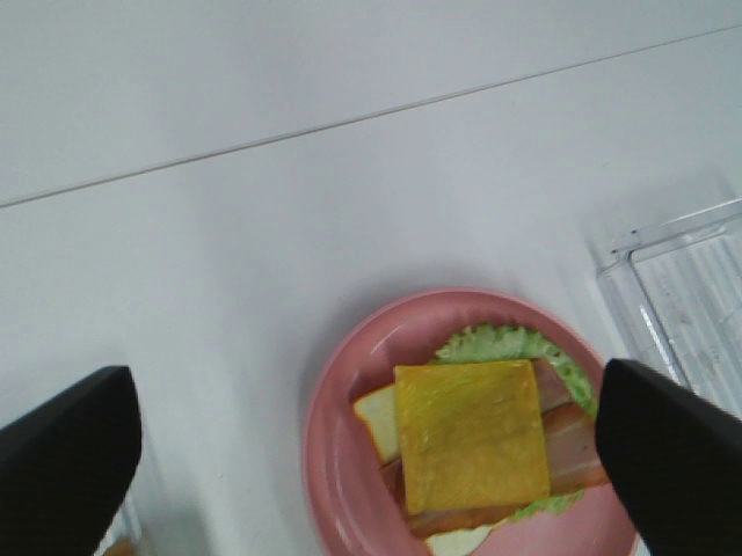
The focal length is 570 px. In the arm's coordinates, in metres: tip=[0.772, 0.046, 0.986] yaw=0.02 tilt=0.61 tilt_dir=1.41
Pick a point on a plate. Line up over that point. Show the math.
Plate: pixel (359, 521)
Spot straight below the gripper: (312, 394)
Offset right in the image ~ 0.032 m
Offset up in the image ~ -0.075 m
Image right, in the arm's axes = (cos(yaw), sin(yaw)) = (cos(0.02), sin(0.02)) = (1.000, 0.020)
Image up, in the arm's axes = (-sin(yaw), cos(yaw)) = (-0.020, 1.000)
Move = offset right * image right + offset up * image up = 0.032 * (1.000, 0.020) + (-0.075) * (-0.020, 1.000) = (0.034, -0.074) m
Target = tip + move = (0.772, 0.046) + (0.034, -0.074) = (0.806, -0.028) m
Length of the move = sqrt(0.034**2 + (-0.074)**2) = 0.081 m
Lined up before moving (within 0.02 m)? 0.081 >= 0.02, so no
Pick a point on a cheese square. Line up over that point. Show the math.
Cheese square: pixel (472, 445)
Spot straight below the gripper: (312, 394)
Offset right in the image ~ 0.093 m
Offset up in the image ~ -0.029 m
Image right, in the arm's axes = (cos(yaw), sin(yaw)) = (cos(0.02), sin(0.02)) = (1.000, 0.020)
Image up, in the arm's axes = (-sin(yaw), cos(yaw)) = (-0.020, 1.000)
Move = offset right * image right + offset up * image up = 0.093 * (1.000, 0.020) + (-0.029) * (-0.020, 1.000) = (0.094, -0.027) m
Target = tip + move = (0.772, 0.046) + (0.094, -0.027) = (0.866, 0.019) m
Length of the move = sqrt(0.094**2 + (-0.027)**2) = 0.098 m
Lined up before moving (within 0.02 m)? 0.098 >= 0.02, so no
